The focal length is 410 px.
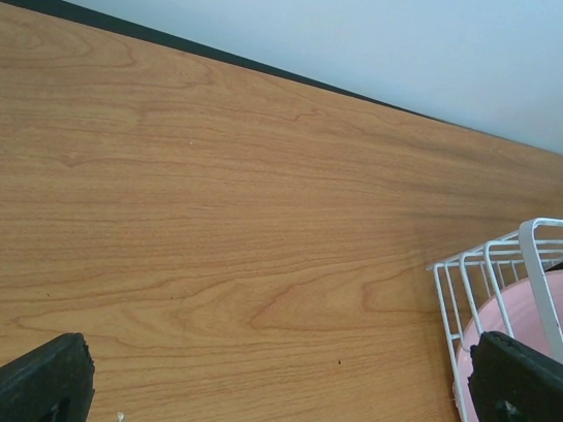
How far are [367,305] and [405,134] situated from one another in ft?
0.67

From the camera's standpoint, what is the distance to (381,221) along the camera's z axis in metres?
0.38

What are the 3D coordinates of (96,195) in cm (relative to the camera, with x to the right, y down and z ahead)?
(-11.4, -1.0, 24.5)

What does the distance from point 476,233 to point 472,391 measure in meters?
0.40

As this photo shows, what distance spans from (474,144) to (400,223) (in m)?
0.21

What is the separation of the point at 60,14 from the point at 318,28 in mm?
200

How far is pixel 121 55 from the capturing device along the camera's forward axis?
0.28 metres

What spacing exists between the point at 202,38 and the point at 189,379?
26.8 cm

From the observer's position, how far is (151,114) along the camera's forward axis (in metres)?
0.28

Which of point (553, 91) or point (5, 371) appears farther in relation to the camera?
point (553, 91)

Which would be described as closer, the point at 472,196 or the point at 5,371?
the point at 5,371

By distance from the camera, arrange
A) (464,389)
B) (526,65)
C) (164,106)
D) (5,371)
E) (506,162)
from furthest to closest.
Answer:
(506,162), (526,65), (464,389), (164,106), (5,371)

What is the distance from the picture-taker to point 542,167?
2.005 feet

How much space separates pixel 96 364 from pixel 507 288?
0.30 metres

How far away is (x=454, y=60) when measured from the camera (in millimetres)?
403

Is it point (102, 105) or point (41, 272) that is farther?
point (102, 105)

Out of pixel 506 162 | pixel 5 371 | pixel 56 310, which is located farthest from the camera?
pixel 506 162

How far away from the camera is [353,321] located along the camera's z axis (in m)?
0.32

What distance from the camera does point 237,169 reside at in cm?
30.8

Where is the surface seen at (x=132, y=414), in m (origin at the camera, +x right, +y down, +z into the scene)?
(-0.082, 0.112, 0.220)

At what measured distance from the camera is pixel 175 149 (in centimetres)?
28.5

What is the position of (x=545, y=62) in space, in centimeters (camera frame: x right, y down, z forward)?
(27.4, -15.4, 42.0)

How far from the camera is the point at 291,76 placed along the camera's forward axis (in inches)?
15.59
